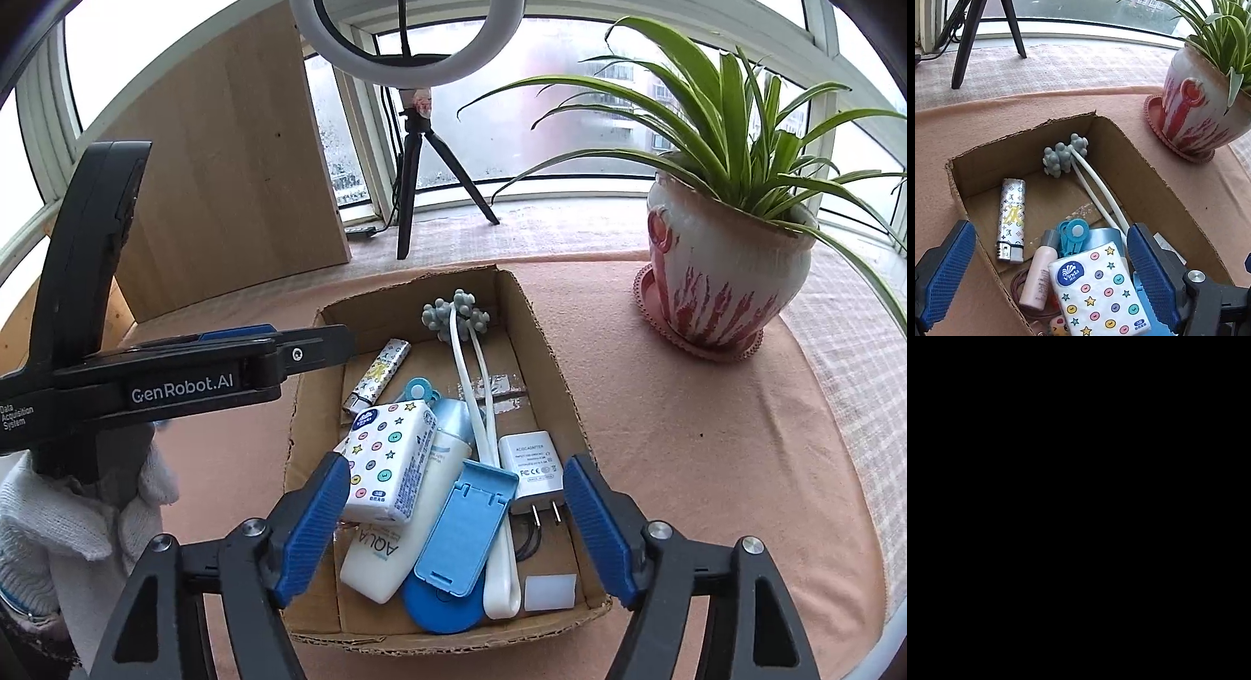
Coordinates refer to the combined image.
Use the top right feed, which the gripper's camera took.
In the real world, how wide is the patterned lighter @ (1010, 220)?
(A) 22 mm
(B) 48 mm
(A) 22 mm
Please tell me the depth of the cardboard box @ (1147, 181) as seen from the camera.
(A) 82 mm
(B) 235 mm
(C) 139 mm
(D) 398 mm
(B) 235 mm
